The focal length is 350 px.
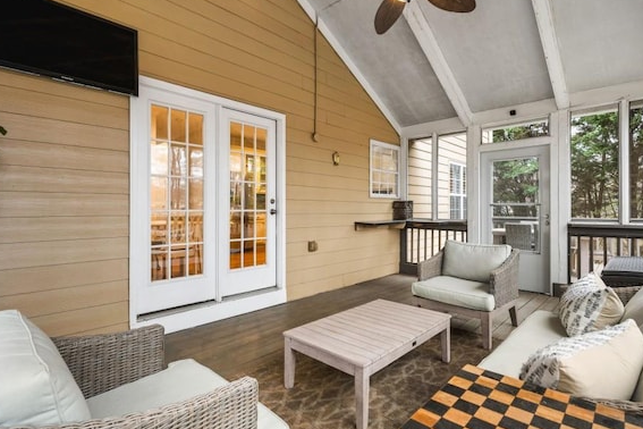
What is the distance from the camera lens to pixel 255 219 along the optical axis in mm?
4097

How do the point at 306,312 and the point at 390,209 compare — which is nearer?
the point at 306,312

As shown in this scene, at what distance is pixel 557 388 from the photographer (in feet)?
3.78

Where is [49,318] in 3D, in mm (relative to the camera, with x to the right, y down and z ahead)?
(-2034, 775, 2691)

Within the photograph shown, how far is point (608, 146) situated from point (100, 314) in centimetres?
575

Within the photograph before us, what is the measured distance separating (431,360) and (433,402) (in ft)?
5.49

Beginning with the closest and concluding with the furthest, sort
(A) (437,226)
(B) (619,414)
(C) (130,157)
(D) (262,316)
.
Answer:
(B) (619,414)
(C) (130,157)
(D) (262,316)
(A) (437,226)

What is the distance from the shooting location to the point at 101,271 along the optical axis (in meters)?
2.92

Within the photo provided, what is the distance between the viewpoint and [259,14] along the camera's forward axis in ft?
13.0

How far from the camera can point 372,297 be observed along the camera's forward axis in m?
4.47

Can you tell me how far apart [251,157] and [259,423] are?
3139mm

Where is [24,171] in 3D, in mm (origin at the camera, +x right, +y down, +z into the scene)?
(-2134, -308, 2566)

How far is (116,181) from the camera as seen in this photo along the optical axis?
2.98 meters

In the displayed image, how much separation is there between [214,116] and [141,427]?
10.5 feet

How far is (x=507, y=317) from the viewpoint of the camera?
11.9ft

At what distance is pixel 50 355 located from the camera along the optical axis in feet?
3.52

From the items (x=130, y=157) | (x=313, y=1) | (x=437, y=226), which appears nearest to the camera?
(x=130, y=157)

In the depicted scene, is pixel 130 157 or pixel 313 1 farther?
pixel 313 1

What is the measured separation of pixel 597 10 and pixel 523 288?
339 cm

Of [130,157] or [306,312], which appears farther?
[306,312]

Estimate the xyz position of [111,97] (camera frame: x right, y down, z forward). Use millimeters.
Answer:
(-1738, -976, 2931)

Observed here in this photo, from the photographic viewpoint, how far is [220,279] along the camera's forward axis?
12.3 ft

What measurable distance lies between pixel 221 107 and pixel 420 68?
2905 mm
